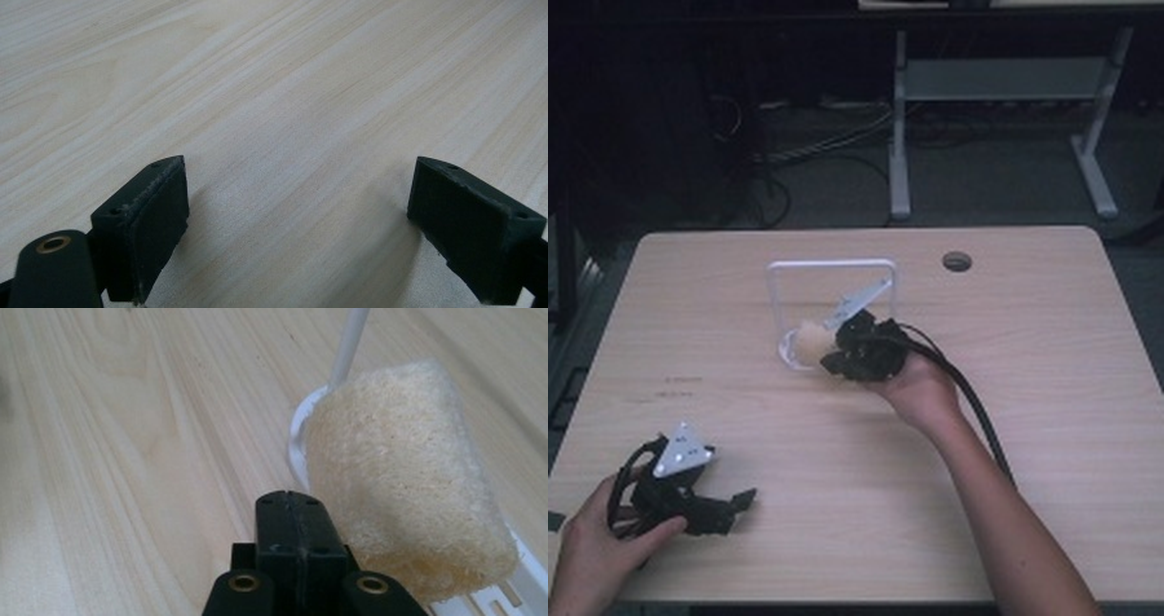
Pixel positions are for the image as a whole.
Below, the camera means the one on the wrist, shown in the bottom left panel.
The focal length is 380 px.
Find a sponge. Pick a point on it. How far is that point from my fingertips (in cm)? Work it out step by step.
Where the fingertips would meet: pixel (278, 516), depth ≈ 11.2 cm
Sponge: pixel (404, 482), depth ≈ 11.6 cm
Ahead = object depth - fingertip depth = 11.6 - 11.2 = 0.4 cm
Right of the fingertips ≈ 3.9 cm
Down from the fingertips ≈ -1.0 cm
Straight-line distance = sqrt(ahead^2 + right^2 + down^2) = sqrt(0.4^2 + 3.9^2 + (-1.0)^2) = 4.0 cm
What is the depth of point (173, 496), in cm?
18.2
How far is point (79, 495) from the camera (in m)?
0.182
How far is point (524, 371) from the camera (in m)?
0.226
